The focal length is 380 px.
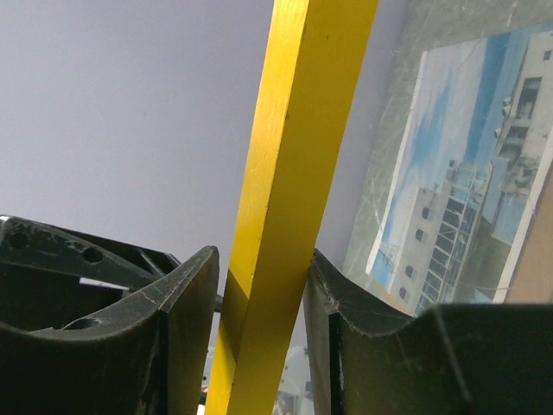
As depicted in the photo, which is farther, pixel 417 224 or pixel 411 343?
pixel 417 224

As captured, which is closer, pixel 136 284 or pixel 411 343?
pixel 411 343

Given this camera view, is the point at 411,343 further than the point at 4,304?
No

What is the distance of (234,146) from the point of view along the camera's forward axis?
0.73m

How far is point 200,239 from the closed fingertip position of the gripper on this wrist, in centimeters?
65.6

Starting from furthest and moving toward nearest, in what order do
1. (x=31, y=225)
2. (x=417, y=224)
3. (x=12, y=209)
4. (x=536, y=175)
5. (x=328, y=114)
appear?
1. (x=12, y=209)
2. (x=417, y=224)
3. (x=536, y=175)
4. (x=31, y=225)
5. (x=328, y=114)

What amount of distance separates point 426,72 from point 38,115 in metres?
0.69

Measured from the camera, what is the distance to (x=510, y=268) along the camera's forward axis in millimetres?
399

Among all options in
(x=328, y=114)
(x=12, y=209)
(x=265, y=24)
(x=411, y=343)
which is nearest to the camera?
(x=411, y=343)

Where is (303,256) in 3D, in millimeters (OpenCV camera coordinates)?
(8, 15, 114)

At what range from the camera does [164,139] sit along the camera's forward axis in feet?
2.35

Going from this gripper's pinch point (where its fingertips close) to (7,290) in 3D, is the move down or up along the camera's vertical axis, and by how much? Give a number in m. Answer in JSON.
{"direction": "down", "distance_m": 0.023}

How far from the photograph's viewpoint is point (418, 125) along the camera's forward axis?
0.61 meters

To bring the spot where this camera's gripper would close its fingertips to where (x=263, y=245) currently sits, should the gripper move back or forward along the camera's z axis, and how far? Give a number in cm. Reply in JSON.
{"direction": "back", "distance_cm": 3.9}

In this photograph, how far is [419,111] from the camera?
1.999ft

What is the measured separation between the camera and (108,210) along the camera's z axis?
0.75 m

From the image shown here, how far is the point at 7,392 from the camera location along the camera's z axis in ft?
0.12

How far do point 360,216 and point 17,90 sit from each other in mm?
701

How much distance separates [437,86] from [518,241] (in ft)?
0.93

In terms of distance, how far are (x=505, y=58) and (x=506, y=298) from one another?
27.8 cm

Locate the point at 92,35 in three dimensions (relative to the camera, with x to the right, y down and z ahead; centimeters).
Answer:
(-32.4, -30.2, 65.2)

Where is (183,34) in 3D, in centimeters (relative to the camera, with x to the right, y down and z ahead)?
(-16.6, -30.9, 66.2)

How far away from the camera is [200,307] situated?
109mm

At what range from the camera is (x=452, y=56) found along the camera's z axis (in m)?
0.54

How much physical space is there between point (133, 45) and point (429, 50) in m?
0.51

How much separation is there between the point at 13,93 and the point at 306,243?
2.552ft

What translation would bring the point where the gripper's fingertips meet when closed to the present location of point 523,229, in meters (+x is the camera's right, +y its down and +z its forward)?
(0.263, 0.005, 0.239)
